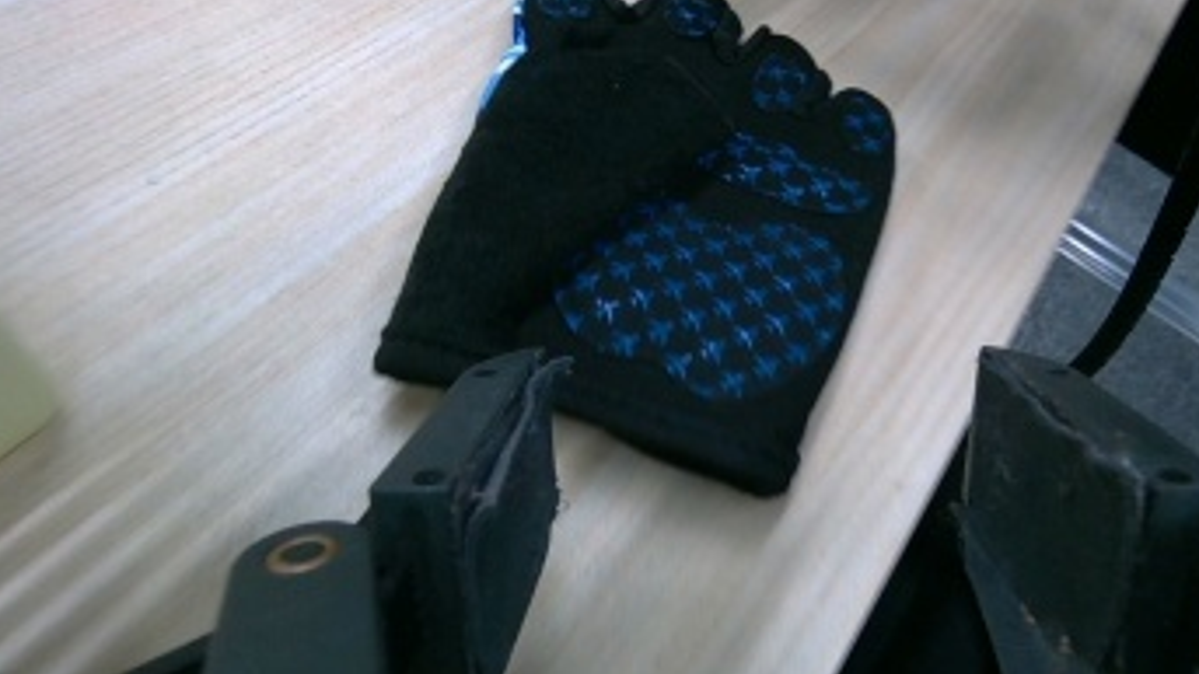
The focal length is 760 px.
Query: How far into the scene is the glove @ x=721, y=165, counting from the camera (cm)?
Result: 15.3 cm
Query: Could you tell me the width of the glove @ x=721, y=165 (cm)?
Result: 7.6 cm
